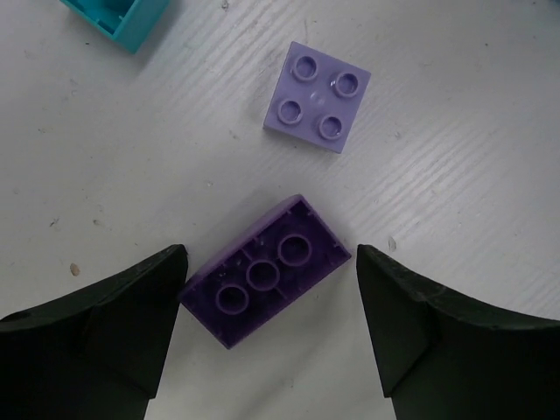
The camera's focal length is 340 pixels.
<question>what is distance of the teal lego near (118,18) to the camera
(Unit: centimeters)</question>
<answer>12.1 cm</answer>
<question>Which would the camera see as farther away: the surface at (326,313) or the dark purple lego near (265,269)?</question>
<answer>the surface at (326,313)</answer>
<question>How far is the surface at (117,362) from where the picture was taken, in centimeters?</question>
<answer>8.9 cm</answer>
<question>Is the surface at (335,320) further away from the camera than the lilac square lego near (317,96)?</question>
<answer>yes</answer>
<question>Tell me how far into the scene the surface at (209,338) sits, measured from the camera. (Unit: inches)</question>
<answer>6.3 in</answer>
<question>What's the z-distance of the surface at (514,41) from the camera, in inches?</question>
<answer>5.6 in</answer>
